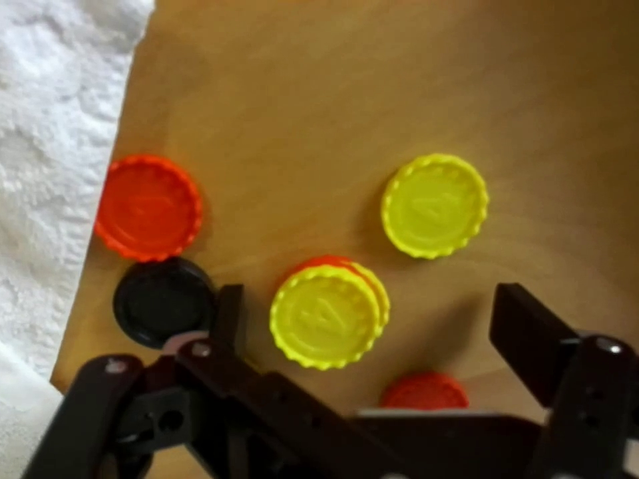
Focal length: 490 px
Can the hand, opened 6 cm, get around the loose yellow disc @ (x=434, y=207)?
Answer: Yep
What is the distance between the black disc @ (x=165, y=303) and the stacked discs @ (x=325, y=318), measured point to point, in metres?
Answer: Roughly 0.050 m.
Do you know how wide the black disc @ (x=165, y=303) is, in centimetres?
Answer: Looks like 3.2 cm.
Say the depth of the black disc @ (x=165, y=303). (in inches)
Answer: Roughly 6.0 in.
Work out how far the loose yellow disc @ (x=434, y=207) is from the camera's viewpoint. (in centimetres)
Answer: It's roughly 14.6 cm from the lens.
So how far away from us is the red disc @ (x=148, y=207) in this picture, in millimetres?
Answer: 140 mm or so.
